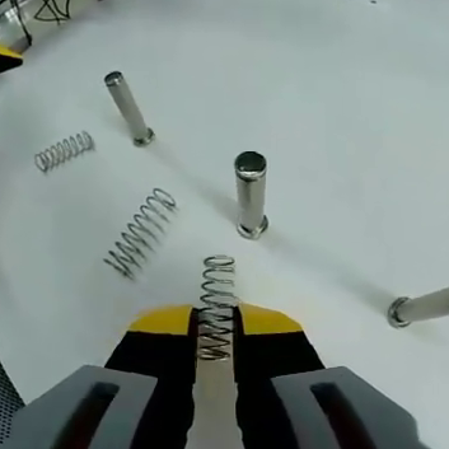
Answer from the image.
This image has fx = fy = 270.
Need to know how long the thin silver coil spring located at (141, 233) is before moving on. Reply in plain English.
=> Based on the photo, the length of the thin silver coil spring located at (141, 233) is estimated at 5.4 cm.
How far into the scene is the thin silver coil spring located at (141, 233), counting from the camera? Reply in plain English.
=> The thin silver coil spring located at (141, 233) lies at roughly 15.1 cm from the camera.
